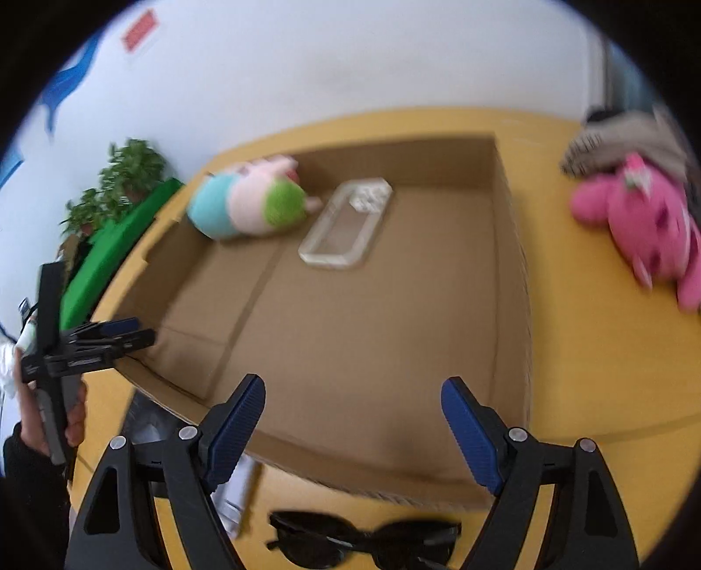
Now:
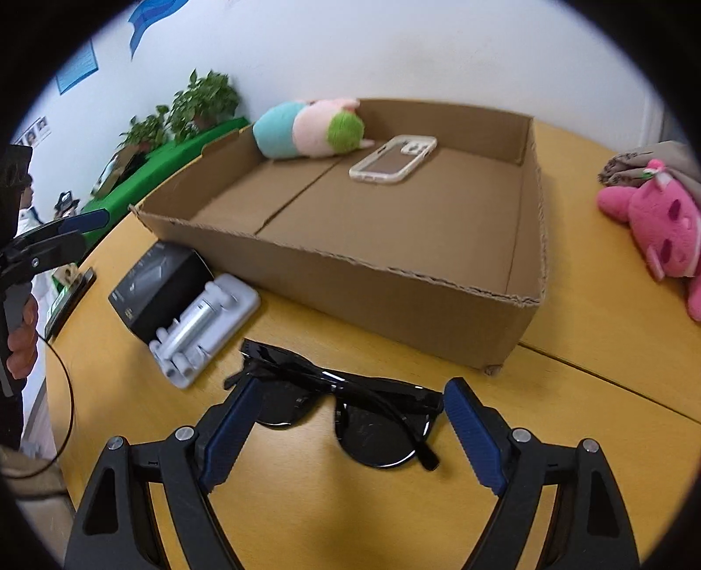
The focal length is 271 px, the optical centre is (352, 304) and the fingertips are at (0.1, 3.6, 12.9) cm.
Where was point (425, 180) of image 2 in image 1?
[387, 243]
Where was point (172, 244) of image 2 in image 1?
[153, 402]
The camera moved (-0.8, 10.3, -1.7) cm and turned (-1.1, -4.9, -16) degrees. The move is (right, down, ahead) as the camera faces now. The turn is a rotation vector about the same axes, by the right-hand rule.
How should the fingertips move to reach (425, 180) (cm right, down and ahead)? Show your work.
Same point in image 1: (387, 243)
Lens distortion: too large to triangulate
Depth by eye ≈ 29.6 cm
Right of the camera ≈ 8.9 cm
Down from the camera ≈ -15.0 cm
Offset = (right, down, depth) − fingertips = (8.9, -15.0, 29.6) − (0.1, 3.6, 12.9) = (8.8, -18.6, 16.7) cm
Is that point where the fingertips would close? no
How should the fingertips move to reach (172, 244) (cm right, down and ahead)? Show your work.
Same point in image 1: (153, 402)
Lens distortion: too large to triangulate
Depth by eye ≈ 23.9 cm
Right of the camera ≈ -19.3 cm
Down from the camera ≈ -6.4 cm
Offset = (right, down, depth) − fingertips = (-19.3, -6.4, 23.9) − (0.1, 3.6, 12.9) = (-19.4, -10.0, 11.0) cm
Is that point where the fingertips would close? no
